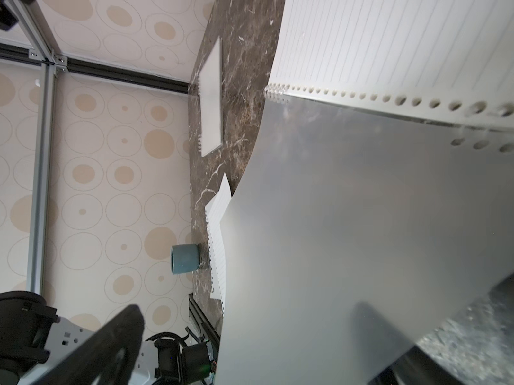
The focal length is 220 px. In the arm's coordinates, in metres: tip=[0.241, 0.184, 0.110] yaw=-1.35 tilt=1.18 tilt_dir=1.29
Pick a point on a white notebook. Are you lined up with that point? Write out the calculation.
White notebook: pixel (458, 62)
Spot straight below the gripper: (395, 276)
Error right in the picture ≈ 0.031 m
Error up in the picture ≈ 0.113 m
Picture right, in the arm's axes = (cos(yaw), sin(yaw)) = (cos(-1.35), sin(-1.35)) = (0.219, -0.976)
Picture up, in the arm's axes = (-sin(yaw), cos(yaw)) = (0.976, 0.219)
Move = error right * picture right + error up * picture up = 0.031 * (0.219, -0.976) + 0.113 * (0.976, 0.219) = (0.117, -0.006) m
Goal = tip + move = (0.241, 0.184) + (0.117, -0.006) = (0.358, 0.178) m
Distance to move = sqrt(0.117^2 + (-0.006)^2) = 0.117 m
Lined up (within 0.02 m)? 0.117 >= 0.02, so no
